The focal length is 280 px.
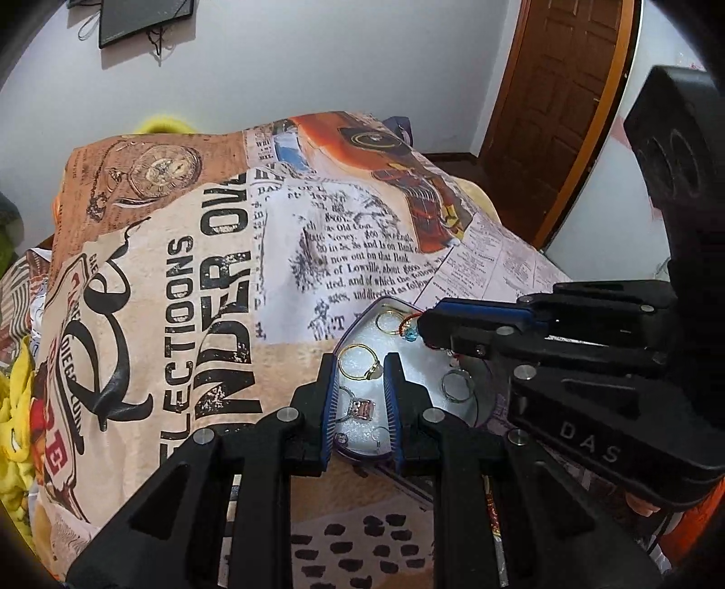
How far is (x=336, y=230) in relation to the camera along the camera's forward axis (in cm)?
22.9

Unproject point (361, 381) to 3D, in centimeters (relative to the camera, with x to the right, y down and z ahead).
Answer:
(-0.1, 4.9, 15.0)

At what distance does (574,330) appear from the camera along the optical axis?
0.328 ft

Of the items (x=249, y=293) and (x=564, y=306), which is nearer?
(x=564, y=306)

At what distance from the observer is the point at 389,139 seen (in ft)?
1.767

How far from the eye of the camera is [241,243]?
0.658 feet

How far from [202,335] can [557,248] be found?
52.62 inches

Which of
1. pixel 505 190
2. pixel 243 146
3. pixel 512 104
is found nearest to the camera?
pixel 243 146

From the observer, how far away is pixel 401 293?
22.0 cm

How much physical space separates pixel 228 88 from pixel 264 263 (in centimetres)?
117.7

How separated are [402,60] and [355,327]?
5.193 ft

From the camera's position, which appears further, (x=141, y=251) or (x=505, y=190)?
(x=505, y=190)

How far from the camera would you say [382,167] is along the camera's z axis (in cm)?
45.1

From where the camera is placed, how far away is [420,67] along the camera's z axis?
1.174m

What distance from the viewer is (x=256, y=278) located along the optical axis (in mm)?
182

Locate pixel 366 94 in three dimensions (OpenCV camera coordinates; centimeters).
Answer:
(1.2, -103.7, 119.3)

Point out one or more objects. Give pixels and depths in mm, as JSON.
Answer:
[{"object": "tin", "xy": [417, 362], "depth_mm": 163}, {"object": "printed cloth", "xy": [190, 272], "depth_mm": 178}]

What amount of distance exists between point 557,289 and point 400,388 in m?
0.096
